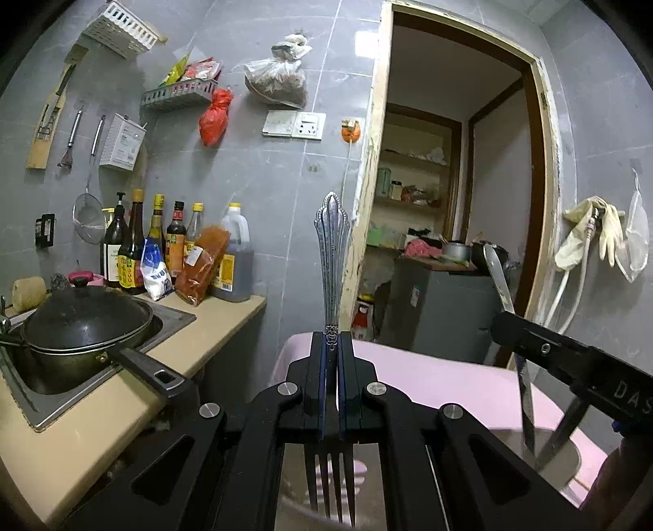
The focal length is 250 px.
> What's the range from the camera to the open doorway at (461, 196)?
(1) 170 cm (2) 283 cm
1
> closer to camera: the grey rack at (180, 92) or the steel sink at (172, 323)?
(1) the steel sink (2) the grey rack
1
> What's the depth to the point at (468, 90)?
(1) 234 cm (2) 423 cm (3) 129 cm (4) 71 cm
3
